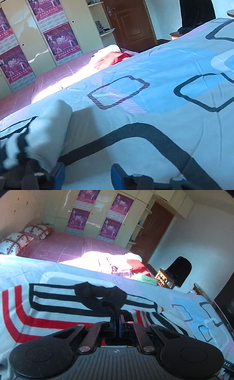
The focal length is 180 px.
Input: What's the camera's distance to the pale blue patterned bedspread at (x=203, y=104)?
[1] 17 cm
[2] 26 cm
[3] 41 cm
[4] 11 cm
Output: 2
Input: closest to cam between point (x=75, y=7) and point (x=109, y=47)?
[1] point (x=75, y=7)
[2] point (x=109, y=47)
Output: 2
Input: Work out how far the pale blue patterned bedspread at (x=203, y=104) is from point (x=184, y=138).
[1] 8 cm
[2] 23 cm
[3] 13 cm
[4] 5 cm
Output: 1
Input: In this picture, how far from the camera is point (x=122, y=28)?
[1] 315 cm
[2] 115 cm
[3] 190 cm
Output: 1
Input: Taking point (x=197, y=167) as the reference, how far behind it is point (x=120, y=22) in depth?
[1] 637 cm
[2] 292 cm
Output: 2
Input: Along the viewing direction, how far away is point (x=220, y=119)?
[1] 48 cm
[2] 22 cm
Output: 2
